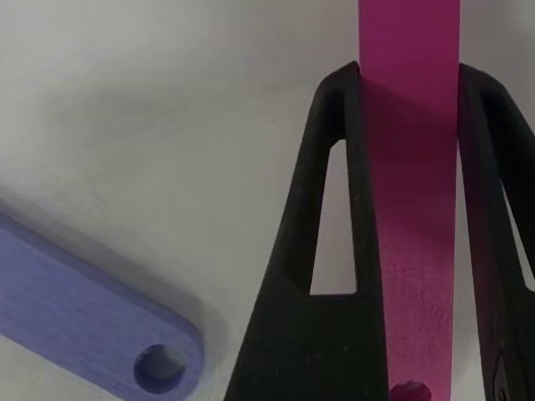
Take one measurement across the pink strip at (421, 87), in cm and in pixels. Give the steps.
Physical size: about 1.7 cm
Edge pixels: (362, 87), (457, 87)
Size in the image = 457 - 362 = 95 px
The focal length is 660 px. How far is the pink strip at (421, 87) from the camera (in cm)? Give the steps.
Distance = focal length * physical size / size in the image = 660 * 1.7 / 95 = 11.8 cm
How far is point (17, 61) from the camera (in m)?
0.13
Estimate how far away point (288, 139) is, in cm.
14.3
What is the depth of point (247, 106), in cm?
14.1
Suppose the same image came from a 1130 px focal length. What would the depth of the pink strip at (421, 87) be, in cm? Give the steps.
Distance = focal length * physical size / size in the image = 1130 * 1.7 / 95 = 20.2 cm
